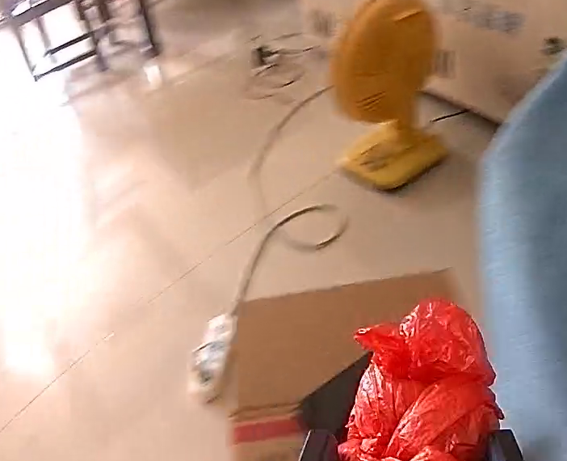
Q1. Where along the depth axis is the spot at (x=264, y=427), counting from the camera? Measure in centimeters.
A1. 40.8cm.

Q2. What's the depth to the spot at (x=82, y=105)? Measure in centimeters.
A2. 195.2cm.

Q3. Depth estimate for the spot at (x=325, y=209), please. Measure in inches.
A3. 46.7in.

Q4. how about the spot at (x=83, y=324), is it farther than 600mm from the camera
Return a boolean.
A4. True

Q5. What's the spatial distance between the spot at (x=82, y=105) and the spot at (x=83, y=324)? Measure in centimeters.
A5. 118.5cm.

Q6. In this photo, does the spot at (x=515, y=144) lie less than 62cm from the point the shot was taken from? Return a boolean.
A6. True

